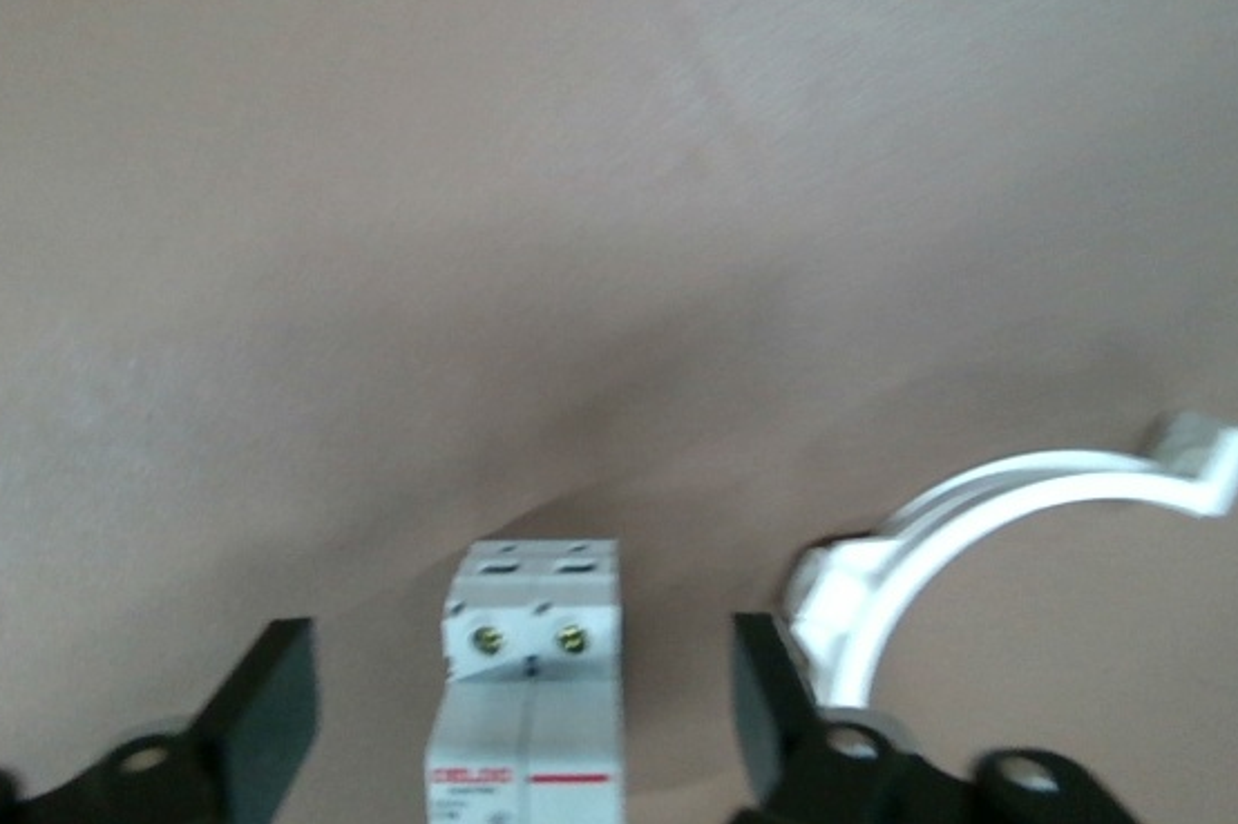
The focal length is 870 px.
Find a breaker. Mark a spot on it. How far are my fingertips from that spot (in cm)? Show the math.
Where the fingertips would meet: at (522, 644), depth ≈ 16.4 cm
Breaker: at (526, 740), depth ≈ 15.4 cm
Ahead = object depth - fingertip depth = 15.4 - 16.4 = -1.0 cm
Right of the fingertips ≈ 0.1 cm
Down from the fingertips ≈ 1.4 cm
Straight-line distance = sqrt(ahead^2 + right^2 + down^2) = sqrt((-1.0)^2 + 0.1^2 + 1.4^2) = 1.7 cm
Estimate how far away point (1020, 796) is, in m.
0.096
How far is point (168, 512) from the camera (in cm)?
21.8
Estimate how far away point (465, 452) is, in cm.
21.4
